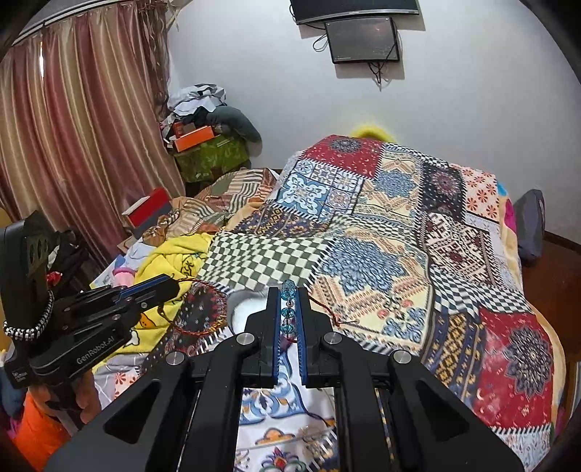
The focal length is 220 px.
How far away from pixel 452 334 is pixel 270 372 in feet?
0.836

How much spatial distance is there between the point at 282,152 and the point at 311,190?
119.6 centimetres

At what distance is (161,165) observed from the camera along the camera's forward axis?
5.205ft

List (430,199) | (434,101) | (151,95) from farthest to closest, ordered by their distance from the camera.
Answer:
(151,95), (434,101), (430,199)

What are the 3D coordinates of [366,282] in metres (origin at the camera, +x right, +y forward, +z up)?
(0.112, 0.285, -0.057)

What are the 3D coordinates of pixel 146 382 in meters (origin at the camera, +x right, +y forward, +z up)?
(-0.044, 0.051, -0.046)

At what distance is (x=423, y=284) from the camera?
272mm

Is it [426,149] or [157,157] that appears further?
[157,157]

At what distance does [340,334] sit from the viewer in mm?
80

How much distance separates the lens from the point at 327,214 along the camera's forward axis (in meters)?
0.572

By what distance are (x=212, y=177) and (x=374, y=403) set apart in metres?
1.672

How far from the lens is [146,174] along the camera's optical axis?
1531mm

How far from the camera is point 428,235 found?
1.484 ft

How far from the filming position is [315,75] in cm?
112.7

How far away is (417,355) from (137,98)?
7.090 ft

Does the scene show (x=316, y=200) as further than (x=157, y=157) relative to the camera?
No

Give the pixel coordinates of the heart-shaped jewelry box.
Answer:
(243, 310)

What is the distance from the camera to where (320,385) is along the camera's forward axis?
67 millimetres

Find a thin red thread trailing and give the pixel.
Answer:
(325, 309)
